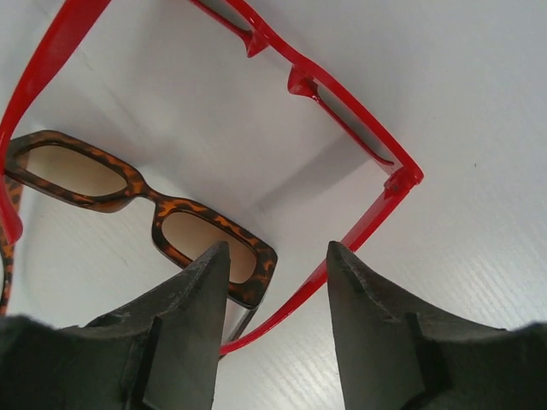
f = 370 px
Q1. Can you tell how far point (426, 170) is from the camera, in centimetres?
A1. 17.6 cm

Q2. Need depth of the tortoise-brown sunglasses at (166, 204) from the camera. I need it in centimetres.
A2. 18.6 cm

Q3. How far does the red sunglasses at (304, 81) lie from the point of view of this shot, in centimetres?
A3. 17.1 cm

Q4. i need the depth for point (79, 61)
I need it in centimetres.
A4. 18.7 cm

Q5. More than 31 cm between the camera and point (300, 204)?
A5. nope

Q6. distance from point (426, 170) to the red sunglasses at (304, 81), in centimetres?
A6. 7.3 cm

